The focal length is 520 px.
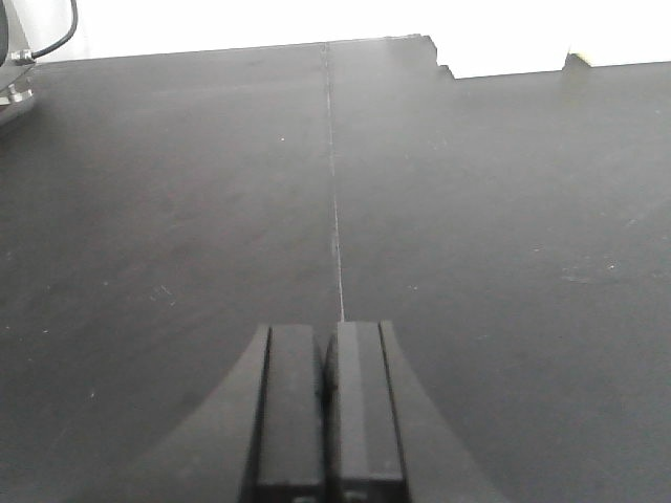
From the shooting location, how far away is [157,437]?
25.3 centimetres

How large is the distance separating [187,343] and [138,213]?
0.160 meters

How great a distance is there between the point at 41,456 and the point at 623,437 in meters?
0.273

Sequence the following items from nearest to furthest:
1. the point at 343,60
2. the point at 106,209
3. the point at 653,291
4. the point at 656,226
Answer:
1. the point at 653,291
2. the point at 656,226
3. the point at 106,209
4. the point at 343,60

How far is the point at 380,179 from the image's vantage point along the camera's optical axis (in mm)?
437

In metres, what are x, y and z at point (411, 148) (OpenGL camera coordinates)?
(0.082, 0.075, -0.480)

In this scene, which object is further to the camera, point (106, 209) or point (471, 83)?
point (471, 83)

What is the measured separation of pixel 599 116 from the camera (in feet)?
1.659

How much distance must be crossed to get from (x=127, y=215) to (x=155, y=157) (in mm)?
100

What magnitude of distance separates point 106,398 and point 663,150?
46.7 cm

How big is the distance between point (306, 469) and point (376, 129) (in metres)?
0.466

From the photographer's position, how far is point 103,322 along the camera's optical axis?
12.64 inches

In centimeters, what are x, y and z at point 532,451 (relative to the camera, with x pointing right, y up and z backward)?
(9.4, -10.1, -23.5)

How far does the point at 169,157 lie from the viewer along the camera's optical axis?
49.9 centimetres

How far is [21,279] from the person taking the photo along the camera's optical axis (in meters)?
0.361

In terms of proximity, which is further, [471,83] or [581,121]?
[471,83]

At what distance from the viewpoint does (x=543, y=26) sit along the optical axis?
1.890ft

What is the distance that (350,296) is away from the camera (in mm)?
324

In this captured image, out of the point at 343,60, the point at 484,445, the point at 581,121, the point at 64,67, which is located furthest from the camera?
the point at 64,67

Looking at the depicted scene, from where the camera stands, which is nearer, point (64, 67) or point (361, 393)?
point (361, 393)

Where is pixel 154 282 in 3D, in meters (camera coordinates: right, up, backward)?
(-0.113, -0.036, -0.349)

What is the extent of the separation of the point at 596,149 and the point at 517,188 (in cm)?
10.0

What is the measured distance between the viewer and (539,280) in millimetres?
325
